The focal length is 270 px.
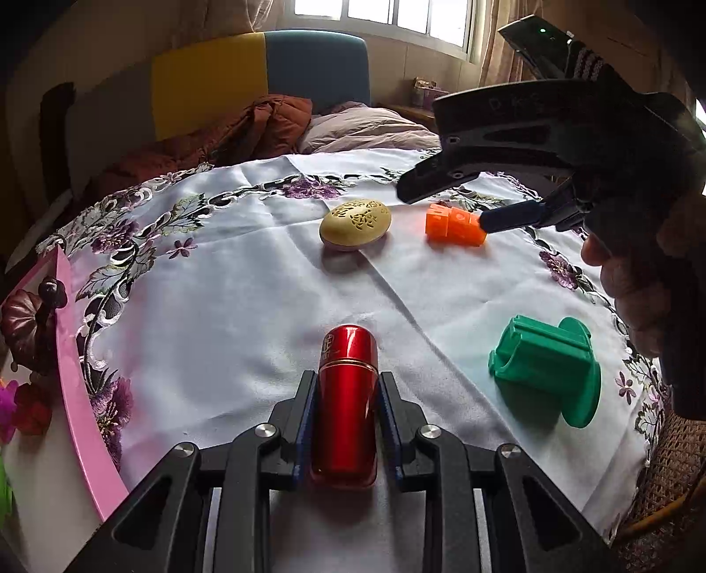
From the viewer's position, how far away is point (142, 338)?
13.1 cm

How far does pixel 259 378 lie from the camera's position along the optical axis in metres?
0.124

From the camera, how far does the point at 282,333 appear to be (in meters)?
0.144

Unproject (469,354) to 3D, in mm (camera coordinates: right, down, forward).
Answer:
(70, 27, 143)

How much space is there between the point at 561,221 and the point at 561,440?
0.144m

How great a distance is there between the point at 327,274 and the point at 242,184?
0.193 m

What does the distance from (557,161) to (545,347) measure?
9.0 cm

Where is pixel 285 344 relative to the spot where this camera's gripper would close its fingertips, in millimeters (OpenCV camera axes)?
(-32, -15, 9)

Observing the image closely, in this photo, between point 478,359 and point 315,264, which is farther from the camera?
point 315,264

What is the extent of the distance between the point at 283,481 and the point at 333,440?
0.031 metres

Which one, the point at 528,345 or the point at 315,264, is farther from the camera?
the point at 315,264

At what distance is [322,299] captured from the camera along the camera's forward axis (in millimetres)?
165

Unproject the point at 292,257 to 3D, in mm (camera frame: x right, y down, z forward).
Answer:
(-39, -36, 191)

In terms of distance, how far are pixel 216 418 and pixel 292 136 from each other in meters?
0.608

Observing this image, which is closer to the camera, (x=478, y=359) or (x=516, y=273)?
(x=478, y=359)

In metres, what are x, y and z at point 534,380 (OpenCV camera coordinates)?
(0.102, 0.039, 0.118)

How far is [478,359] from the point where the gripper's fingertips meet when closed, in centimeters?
7.6

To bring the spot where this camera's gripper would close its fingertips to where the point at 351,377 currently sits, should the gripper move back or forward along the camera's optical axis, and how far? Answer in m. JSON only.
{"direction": "back", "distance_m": 0.024}

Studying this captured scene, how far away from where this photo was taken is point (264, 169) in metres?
0.315

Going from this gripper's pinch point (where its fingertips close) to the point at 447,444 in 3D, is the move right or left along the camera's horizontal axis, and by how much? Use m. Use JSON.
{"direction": "right", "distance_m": 0.030}

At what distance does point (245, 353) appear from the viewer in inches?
5.26

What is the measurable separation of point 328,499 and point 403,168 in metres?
0.395

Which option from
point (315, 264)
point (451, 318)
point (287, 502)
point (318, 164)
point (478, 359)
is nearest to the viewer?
point (287, 502)

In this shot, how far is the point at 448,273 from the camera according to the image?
0.642 ft

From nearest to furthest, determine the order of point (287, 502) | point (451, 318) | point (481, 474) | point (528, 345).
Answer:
point (481, 474), point (287, 502), point (528, 345), point (451, 318)

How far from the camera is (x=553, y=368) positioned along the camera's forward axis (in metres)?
0.110

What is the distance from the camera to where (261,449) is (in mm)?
69
